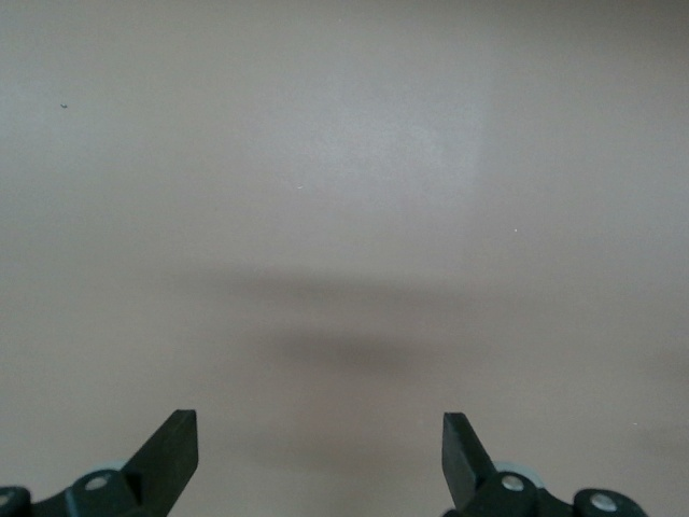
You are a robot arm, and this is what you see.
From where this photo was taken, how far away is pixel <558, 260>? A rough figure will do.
~52 cm.
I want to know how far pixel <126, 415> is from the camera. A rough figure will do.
~57 cm.
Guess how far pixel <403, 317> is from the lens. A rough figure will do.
~54 cm.
